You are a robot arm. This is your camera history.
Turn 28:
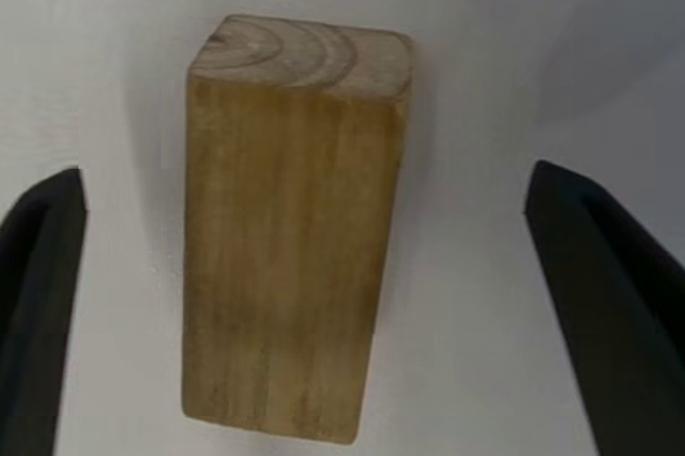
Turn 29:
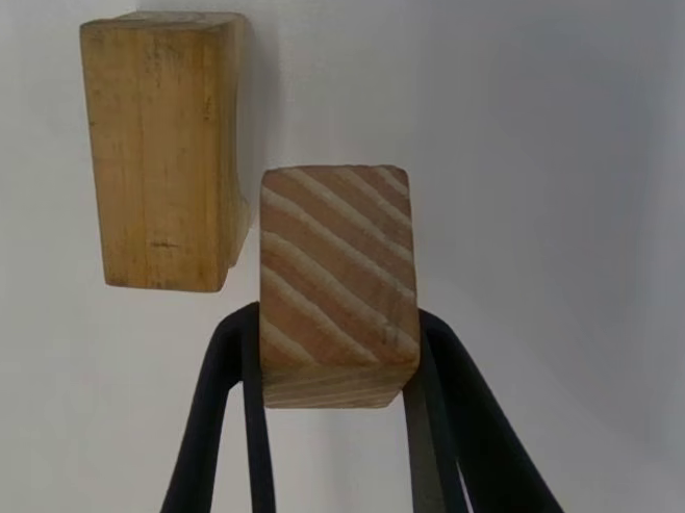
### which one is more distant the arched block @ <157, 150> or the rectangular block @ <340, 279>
arched block

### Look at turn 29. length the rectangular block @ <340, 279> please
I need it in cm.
4.2

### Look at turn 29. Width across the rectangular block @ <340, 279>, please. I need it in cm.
2.5

